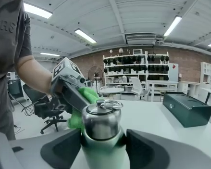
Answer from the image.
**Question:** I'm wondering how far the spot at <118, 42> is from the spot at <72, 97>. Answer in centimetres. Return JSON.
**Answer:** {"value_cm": 446.1}

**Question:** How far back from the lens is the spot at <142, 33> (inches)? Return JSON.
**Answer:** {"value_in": 106.0}

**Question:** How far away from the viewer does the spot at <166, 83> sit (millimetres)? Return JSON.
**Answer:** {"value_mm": 1642}

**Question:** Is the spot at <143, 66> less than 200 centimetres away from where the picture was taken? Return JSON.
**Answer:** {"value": false}

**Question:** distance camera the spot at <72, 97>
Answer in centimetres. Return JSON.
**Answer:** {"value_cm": 14.9}

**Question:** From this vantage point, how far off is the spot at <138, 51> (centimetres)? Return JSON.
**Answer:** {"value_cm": 311.8}

